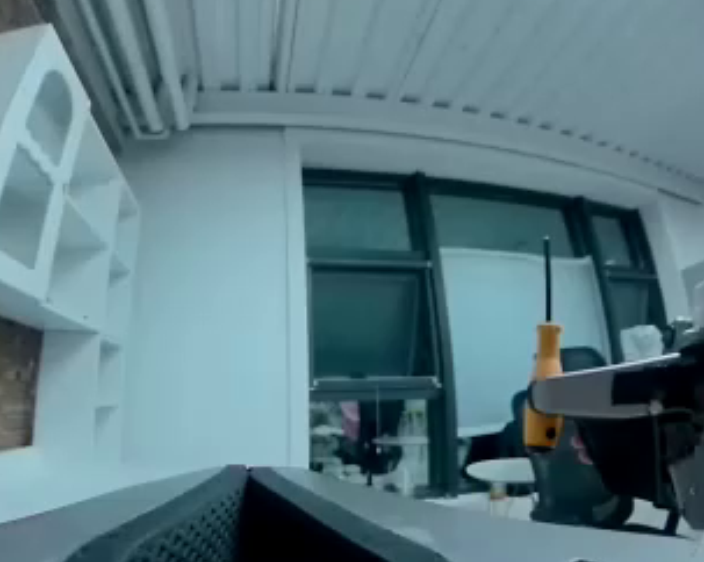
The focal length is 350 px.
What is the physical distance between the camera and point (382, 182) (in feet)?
8.867

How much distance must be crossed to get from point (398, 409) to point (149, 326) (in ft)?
5.254

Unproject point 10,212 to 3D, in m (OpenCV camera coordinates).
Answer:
(-0.791, -0.181, 0.572)

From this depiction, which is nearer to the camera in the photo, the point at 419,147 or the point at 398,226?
the point at 419,147

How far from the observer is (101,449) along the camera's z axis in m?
1.054

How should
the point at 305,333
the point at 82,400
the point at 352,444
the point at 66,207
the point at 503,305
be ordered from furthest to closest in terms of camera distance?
the point at 503,305 > the point at 352,444 > the point at 305,333 > the point at 82,400 > the point at 66,207

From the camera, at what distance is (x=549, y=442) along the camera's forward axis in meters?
0.235

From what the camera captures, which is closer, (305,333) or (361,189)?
(305,333)

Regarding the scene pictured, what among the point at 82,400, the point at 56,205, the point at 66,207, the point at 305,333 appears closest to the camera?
the point at 56,205

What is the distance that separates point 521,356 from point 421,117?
1810 mm

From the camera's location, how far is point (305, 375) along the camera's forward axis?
1748 mm

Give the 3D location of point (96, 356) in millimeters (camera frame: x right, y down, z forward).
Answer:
(-840, 259, 951)

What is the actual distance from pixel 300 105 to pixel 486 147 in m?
1.353

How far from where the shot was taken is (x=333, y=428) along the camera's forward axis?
2.079 m

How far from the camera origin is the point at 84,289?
98.8 centimetres

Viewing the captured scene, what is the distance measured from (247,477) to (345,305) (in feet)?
7.404

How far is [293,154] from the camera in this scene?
2139 mm

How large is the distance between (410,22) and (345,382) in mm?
2085

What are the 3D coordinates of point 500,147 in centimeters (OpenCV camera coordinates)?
(111.3, -95.6, 256.5)

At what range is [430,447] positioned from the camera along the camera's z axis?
2.257 m

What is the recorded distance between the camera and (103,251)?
1.049 metres

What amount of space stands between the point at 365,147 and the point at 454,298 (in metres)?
1.192

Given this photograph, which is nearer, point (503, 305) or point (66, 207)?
point (66, 207)
